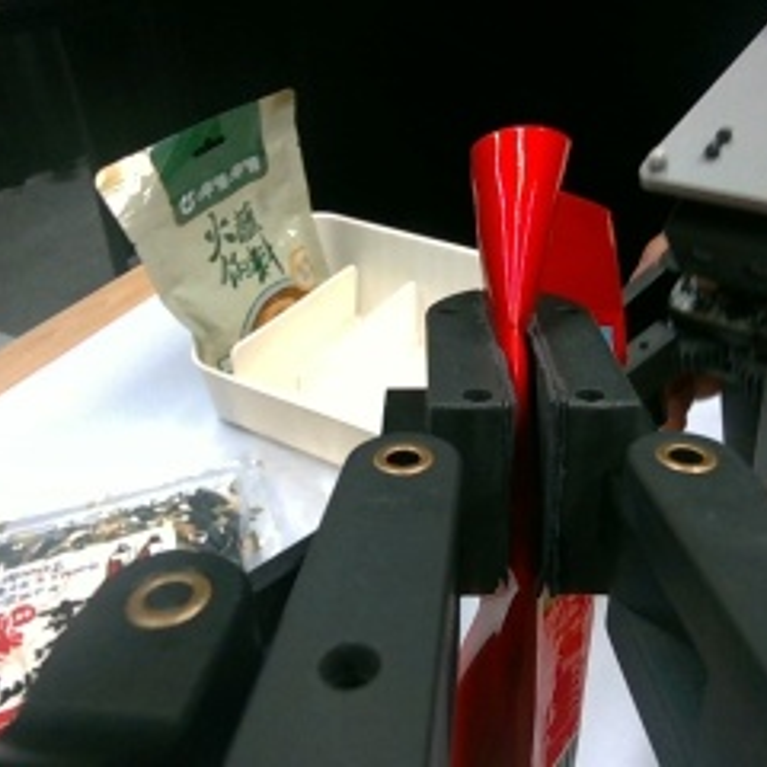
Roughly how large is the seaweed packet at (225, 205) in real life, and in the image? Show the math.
Physical size ≈ 12.4 cm
Opposite edges: (190, 130), (277, 315)
Size in pixels = sqrt((277 - 190)^2 + (315 - 130)^2) = 204 px
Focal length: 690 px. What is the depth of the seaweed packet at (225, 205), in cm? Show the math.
Distance from the camera = focal length * physical size / size in pixels = 690 * 12.4 / 204 = 41.9 cm
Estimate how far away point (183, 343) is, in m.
0.517
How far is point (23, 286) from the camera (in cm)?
181.6
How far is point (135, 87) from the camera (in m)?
1.307
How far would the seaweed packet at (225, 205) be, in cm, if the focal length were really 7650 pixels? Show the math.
Distance from the camera = focal length * physical size / size in pixels = 7650 * 12.4 / 204 = 465.0 cm
